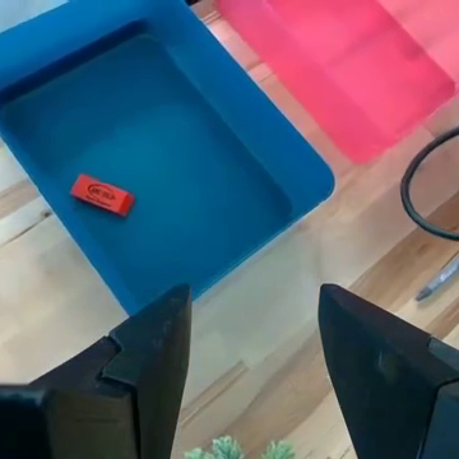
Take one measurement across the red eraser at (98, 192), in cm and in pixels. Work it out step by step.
Real span ≈ 5.0 cm
Endpoints: (74, 183), (130, 206)
Span in the image = √((130 - 74)² + (206 - 183)²) = 61 px
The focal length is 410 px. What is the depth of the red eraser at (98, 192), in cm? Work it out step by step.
Depth = focal length · real span / span in the image = 410 · 5.0 / 61 = 33.6 cm
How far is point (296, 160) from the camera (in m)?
0.34
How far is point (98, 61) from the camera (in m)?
0.39
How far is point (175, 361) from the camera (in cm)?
8.3
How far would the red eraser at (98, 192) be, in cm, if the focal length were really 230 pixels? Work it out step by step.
Depth = focal length · real span / span in the image = 230 · 5.0 / 61 = 18.9 cm
